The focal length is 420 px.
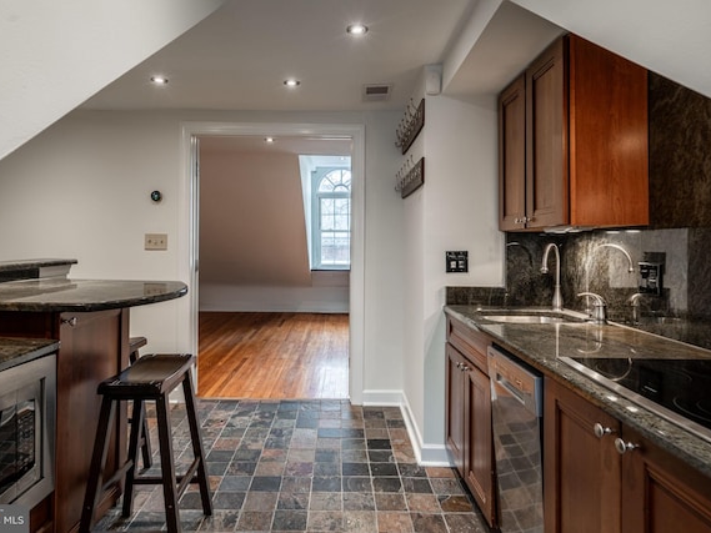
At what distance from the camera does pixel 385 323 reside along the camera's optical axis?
3190 millimetres

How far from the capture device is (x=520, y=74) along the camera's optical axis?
6.69 ft

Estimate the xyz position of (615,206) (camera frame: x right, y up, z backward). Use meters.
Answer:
(1.02, 0.23, -1.67)

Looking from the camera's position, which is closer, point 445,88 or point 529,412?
point 529,412

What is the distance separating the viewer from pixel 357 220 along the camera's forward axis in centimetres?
317

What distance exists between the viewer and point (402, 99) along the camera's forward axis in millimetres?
2924

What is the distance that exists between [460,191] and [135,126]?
2474 mm

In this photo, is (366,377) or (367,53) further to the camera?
(366,377)

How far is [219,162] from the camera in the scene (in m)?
5.35

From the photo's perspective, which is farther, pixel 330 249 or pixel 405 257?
pixel 330 249

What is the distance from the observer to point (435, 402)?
2.36m

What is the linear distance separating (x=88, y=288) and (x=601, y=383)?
1862 millimetres

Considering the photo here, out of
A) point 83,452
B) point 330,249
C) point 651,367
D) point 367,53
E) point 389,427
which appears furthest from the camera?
point 330,249

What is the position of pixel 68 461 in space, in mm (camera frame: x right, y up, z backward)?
(-1059, -718, -1506)

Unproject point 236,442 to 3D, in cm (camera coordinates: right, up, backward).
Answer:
(-72, -107, -252)

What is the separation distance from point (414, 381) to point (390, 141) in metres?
1.75

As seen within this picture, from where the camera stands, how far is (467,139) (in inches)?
91.8

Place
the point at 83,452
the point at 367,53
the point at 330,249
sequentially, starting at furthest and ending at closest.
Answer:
the point at 330,249 > the point at 367,53 > the point at 83,452

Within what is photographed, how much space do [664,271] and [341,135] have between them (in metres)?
2.26

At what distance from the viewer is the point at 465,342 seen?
6.55 feet

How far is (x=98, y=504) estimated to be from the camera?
1573mm

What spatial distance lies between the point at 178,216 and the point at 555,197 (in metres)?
2.59

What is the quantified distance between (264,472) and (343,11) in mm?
2288
